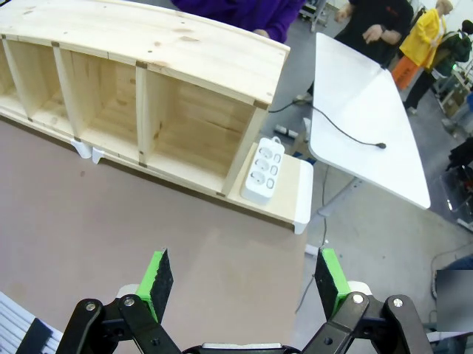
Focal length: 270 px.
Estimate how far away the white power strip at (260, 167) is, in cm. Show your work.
Actual size ≈ 6.9 cm
Opposite edges: (251, 164), (278, 174)
Size in the image = sqrt((278 - 251)^2 + (174 - 164)^2) = 29 px
Distance from the camera = focal length * actual size / size in the image = 270 * 6.9 / 29 = 64.2 cm
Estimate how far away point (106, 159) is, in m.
0.629
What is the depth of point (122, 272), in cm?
50.4
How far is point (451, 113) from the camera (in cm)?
383.4
